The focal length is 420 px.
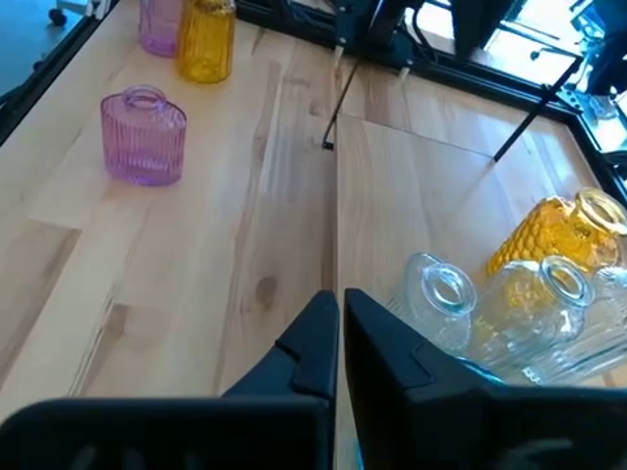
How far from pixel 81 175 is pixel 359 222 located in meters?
0.250

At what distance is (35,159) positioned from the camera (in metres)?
0.363

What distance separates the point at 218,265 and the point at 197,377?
0.096 metres

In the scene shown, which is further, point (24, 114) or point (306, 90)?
point (306, 90)

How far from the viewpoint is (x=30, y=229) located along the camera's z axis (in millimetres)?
323

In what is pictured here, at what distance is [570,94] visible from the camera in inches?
30.87

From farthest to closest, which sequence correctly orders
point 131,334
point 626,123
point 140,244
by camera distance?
point 626,123 → point 140,244 → point 131,334

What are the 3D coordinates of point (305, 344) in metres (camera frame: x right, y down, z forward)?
(-0.002, 0.019, 0.074)

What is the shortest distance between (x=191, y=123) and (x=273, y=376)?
43.4 cm

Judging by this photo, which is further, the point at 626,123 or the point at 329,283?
the point at 626,123

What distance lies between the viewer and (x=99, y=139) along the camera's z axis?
400 millimetres

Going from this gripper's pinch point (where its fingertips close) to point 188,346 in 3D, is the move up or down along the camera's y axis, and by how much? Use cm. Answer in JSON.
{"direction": "down", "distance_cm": 6.2}

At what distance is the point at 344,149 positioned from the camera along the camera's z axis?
43.1 centimetres

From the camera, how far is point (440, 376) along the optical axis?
0.206 ft

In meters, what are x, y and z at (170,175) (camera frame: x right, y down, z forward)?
(-0.131, -0.054, 0.386)

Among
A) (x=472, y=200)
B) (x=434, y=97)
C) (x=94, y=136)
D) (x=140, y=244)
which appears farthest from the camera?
(x=434, y=97)

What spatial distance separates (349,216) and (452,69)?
0.450 metres

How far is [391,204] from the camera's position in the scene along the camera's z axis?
1.318 ft

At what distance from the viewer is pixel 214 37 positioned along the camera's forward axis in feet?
1.546

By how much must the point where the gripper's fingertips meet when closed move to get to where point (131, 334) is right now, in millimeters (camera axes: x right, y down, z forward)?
(-137, 53, 189)

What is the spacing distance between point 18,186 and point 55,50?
206 millimetres

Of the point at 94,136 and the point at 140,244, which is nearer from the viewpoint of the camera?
the point at 140,244

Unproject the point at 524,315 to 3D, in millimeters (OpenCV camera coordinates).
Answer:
(132, 51, 270)

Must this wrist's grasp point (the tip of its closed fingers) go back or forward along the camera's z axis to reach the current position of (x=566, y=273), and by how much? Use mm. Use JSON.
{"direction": "forward", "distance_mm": 154}

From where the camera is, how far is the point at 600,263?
31.9 centimetres

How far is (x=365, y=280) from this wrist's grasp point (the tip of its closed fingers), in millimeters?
231
